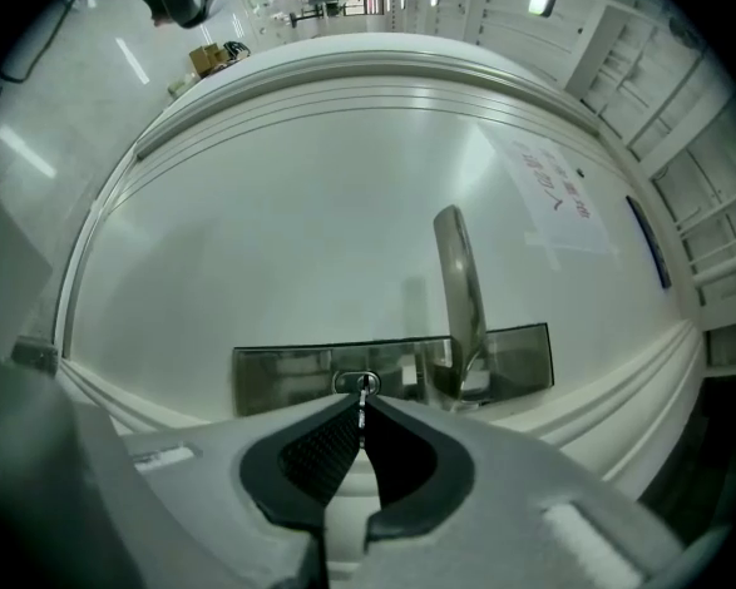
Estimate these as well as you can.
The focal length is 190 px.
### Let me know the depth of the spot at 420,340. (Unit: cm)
About 16.0 cm

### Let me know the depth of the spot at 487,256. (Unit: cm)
About 18.1 cm

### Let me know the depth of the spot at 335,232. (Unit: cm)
About 19.8 cm

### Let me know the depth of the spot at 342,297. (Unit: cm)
About 17.7 cm

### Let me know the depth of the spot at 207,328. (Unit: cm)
About 17.4 cm

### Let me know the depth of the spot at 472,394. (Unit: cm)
About 9.6 cm

